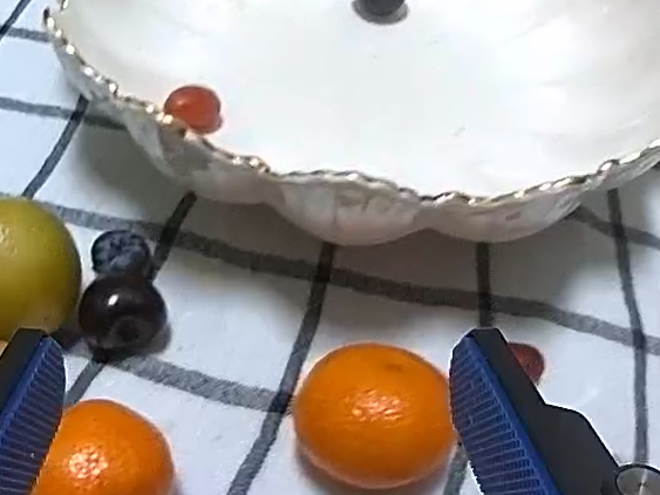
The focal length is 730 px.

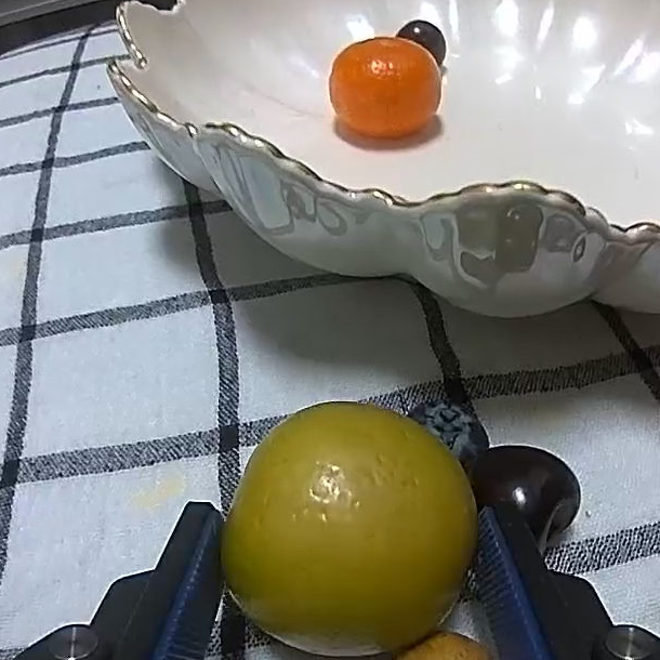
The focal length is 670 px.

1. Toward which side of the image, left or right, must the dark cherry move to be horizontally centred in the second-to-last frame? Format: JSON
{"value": "right"}
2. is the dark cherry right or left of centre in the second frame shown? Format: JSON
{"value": "right"}
